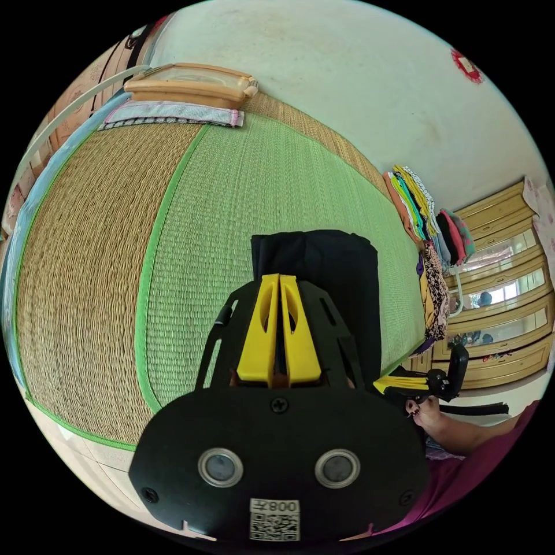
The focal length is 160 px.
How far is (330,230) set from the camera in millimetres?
333

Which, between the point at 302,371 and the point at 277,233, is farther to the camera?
the point at 277,233

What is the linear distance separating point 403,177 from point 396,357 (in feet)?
3.433

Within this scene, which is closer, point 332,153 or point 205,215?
point 205,215

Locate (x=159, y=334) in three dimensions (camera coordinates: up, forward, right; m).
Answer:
(-0.063, 0.160, -0.147)

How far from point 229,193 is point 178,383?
11.79 inches

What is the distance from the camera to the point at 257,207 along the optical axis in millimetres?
280

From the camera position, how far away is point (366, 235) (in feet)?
1.540

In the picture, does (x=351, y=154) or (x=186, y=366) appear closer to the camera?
(x=186, y=366)

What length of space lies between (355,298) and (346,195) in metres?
0.360

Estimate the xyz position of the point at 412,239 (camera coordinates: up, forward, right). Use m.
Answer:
(0.296, 0.863, 0.902)

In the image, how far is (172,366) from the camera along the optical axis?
157 mm

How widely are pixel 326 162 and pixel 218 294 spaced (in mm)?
563

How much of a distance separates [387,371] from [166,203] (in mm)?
649

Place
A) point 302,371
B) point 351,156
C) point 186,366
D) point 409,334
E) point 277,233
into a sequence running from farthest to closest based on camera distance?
point 351,156 → point 409,334 → point 277,233 → point 186,366 → point 302,371

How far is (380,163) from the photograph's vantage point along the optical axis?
80.9 cm

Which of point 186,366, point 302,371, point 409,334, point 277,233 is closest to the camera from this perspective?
point 302,371

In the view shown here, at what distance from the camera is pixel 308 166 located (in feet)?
1.325

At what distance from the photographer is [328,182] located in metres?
0.431

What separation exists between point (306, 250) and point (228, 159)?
24.9 centimetres

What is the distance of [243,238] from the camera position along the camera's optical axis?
252 millimetres

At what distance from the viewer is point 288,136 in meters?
0.402

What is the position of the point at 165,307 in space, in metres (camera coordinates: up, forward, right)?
(-0.031, 0.173, -0.142)
